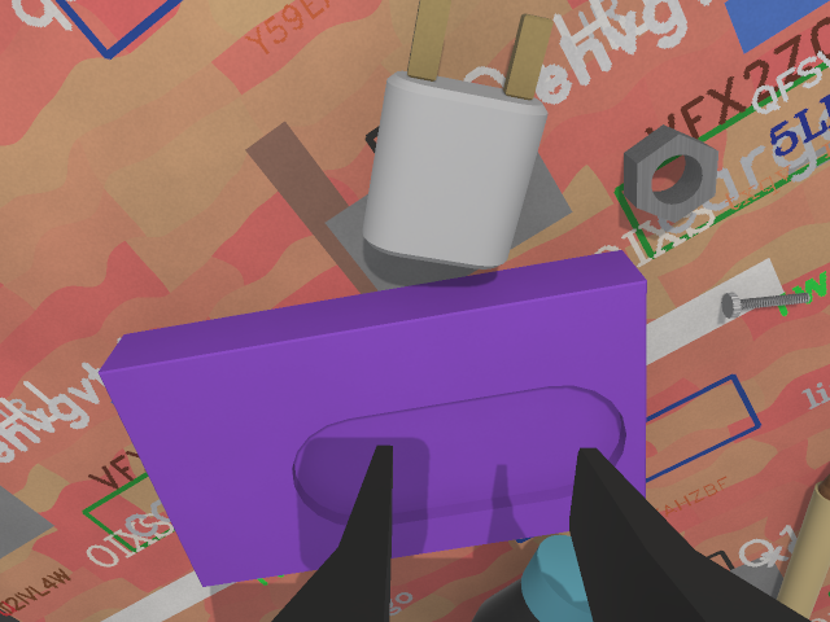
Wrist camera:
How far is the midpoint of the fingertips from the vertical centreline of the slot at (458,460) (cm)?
approximately 5 centimeters

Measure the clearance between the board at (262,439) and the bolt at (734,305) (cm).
approximately 3 centimeters

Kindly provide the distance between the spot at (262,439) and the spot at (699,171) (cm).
approximately 13 centimeters

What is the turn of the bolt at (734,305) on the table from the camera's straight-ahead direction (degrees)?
approximately 89 degrees

